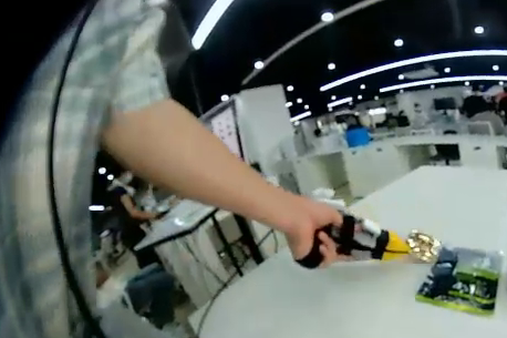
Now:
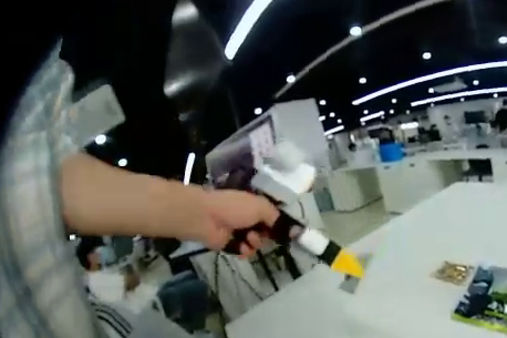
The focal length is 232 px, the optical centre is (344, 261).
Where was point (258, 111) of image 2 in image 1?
[225, 98]
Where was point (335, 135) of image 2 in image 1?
[302, 121]
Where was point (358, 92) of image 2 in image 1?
[326, 78]
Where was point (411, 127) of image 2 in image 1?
[379, 113]
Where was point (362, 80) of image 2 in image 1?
[331, 66]
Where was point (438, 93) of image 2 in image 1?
[408, 80]
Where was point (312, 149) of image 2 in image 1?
[278, 134]
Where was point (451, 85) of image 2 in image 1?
[421, 72]
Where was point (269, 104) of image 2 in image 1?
[236, 91]
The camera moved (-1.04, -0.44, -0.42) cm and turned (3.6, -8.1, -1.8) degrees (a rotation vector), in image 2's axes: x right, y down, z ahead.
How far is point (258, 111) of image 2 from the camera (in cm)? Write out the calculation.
Match in image 1: (225, 98)
Lens distortion: too large to triangulate
Depth by eye ≈ 405.4 cm
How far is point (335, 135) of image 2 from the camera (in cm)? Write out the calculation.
Match in image 1: (302, 121)
Lens distortion: too large to triangulate
Depth by eye ≈ 480.2 cm
